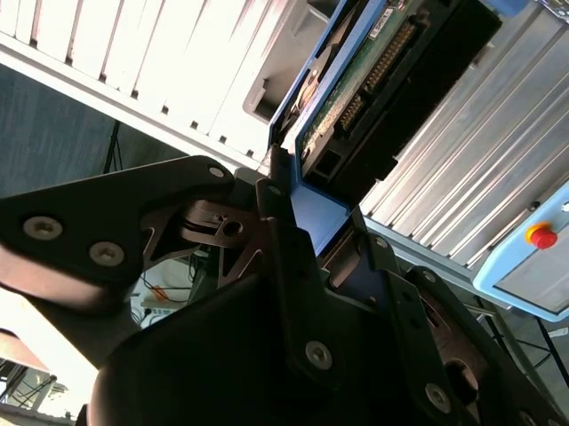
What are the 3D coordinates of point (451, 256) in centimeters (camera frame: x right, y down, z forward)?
(26.7, 7.3, 55.7)

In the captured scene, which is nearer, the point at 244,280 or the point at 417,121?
the point at 244,280

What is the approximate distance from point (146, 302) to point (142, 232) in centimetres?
158.8

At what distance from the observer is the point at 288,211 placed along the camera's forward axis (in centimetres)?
10.9

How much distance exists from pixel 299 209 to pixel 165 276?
4.706ft

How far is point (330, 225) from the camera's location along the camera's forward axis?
0.134 m

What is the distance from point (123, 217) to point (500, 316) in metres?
1.870

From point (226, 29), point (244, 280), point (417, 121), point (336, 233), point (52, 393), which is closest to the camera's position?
point (244, 280)

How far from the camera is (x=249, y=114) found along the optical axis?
1.427 ft

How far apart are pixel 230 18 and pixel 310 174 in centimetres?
32.9

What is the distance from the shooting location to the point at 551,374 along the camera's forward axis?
1743 mm

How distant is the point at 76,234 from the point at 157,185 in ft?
0.086

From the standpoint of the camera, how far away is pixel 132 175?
9.0 cm

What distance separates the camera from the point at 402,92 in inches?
4.33

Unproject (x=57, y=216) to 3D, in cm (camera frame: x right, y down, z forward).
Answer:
(-4.6, 0.1, 7.1)

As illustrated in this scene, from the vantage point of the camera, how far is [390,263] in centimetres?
11.7

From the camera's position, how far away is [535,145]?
0.459 m

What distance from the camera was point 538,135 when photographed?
0.452 metres

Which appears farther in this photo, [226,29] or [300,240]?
[226,29]

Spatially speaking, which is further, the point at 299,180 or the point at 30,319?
the point at 299,180

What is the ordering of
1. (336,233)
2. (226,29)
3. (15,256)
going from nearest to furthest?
(15,256) → (336,233) → (226,29)

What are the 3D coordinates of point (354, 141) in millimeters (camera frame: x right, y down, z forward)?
(24, -24, 121)
